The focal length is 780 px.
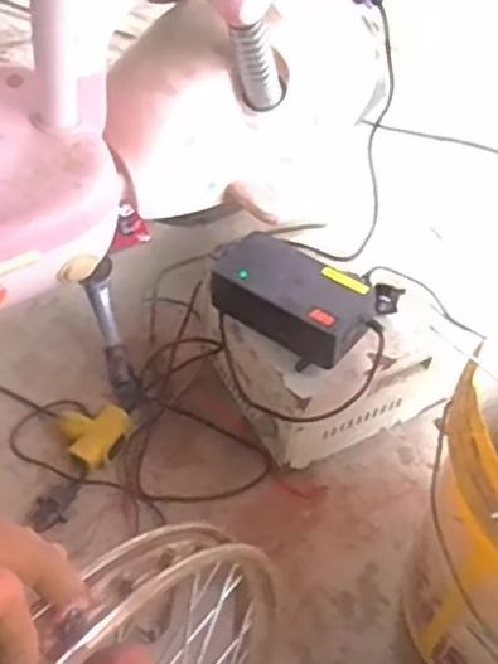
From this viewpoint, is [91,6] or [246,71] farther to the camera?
[246,71]

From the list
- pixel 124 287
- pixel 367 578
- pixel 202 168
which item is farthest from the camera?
pixel 124 287

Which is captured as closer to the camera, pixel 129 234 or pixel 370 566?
pixel 370 566

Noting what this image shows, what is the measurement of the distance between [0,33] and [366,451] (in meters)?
1.093

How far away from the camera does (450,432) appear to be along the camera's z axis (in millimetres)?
640

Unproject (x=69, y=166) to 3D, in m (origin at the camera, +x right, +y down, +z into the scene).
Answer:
(-0.203, -0.186, 0.875)

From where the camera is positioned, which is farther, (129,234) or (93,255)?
(129,234)

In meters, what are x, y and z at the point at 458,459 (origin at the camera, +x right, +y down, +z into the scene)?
(0.165, 0.101, 0.619)

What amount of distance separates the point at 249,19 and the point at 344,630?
2.175ft

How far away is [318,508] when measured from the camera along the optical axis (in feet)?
3.111

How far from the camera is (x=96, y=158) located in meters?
0.874

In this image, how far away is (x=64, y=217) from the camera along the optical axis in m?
0.862

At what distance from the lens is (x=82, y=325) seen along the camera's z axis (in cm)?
111.6

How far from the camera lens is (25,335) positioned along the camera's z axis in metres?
1.100

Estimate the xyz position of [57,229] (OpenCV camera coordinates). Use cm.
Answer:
(-21.5, -11.4, 86.4)

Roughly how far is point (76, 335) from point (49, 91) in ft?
1.181

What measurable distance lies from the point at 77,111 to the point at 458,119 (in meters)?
0.901

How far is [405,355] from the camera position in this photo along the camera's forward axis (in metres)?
0.904

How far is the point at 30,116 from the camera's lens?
0.906 m

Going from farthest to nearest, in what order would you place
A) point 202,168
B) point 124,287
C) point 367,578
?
point 124,287 > point 202,168 > point 367,578

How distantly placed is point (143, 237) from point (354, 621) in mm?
664

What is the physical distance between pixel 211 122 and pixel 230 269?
20.5 centimetres

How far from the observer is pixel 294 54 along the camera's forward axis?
0.985 meters
